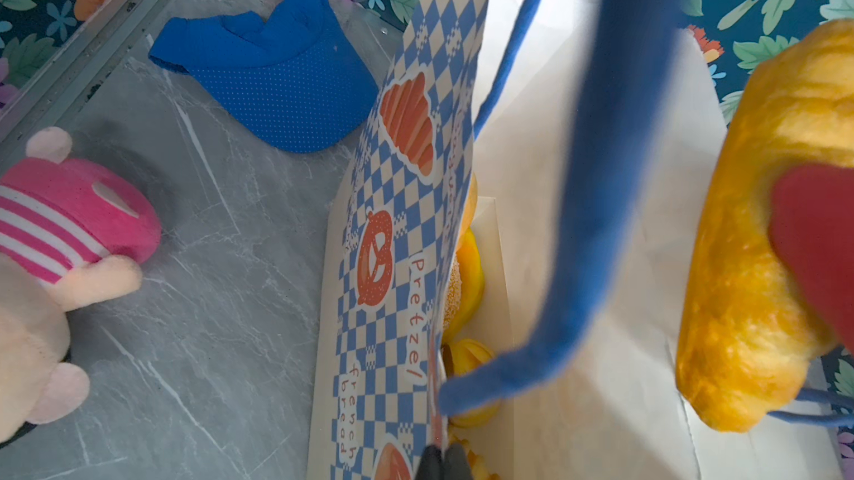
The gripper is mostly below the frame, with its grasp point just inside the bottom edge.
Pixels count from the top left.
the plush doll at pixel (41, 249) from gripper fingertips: 0.283m
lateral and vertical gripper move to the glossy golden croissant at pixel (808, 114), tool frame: right by 0.116m and up by 0.071m
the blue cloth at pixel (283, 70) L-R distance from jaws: left by 0.159m
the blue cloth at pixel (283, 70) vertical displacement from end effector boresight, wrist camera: up by 0.071m
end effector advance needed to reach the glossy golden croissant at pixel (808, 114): 0.061m
